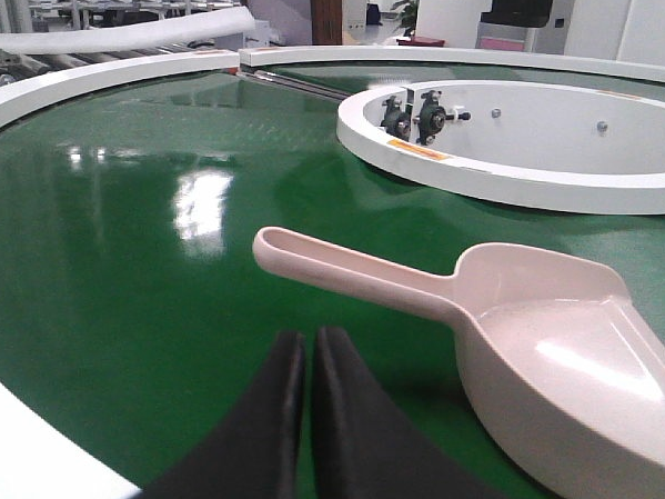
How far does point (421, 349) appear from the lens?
0.379 metres

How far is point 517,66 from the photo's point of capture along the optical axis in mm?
1570

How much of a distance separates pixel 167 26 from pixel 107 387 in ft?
5.178

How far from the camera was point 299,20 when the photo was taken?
1.946m

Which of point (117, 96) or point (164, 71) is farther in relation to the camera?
point (164, 71)

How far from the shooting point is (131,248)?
0.485 meters

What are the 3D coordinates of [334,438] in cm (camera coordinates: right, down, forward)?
(0.0, 2.8, 8.4)

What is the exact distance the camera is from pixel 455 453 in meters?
0.304

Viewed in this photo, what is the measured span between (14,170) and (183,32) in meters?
1.162

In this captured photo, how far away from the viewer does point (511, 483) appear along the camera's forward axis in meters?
0.288

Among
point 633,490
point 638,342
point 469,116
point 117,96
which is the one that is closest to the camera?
point 633,490

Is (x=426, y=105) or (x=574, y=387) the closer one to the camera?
(x=574, y=387)

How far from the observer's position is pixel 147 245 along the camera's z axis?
1.618 ft

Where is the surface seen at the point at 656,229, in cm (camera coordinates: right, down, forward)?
(33.2, -2.1, 58.2)

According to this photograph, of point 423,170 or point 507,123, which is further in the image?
point 507,123

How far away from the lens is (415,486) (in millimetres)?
66

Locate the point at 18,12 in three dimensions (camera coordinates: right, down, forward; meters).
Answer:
(-1.145, -0.863, 1.939)

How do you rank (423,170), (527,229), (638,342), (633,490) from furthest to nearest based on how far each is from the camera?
1. (423,170)
2. (527,229)
3. (638,342)
4. (633,490)

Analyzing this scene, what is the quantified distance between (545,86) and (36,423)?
1096 millimetres

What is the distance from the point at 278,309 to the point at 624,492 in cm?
24.2

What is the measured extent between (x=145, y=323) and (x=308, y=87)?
880 millimetres

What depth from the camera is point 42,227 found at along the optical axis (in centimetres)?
51.0

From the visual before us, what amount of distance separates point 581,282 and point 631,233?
0.180m
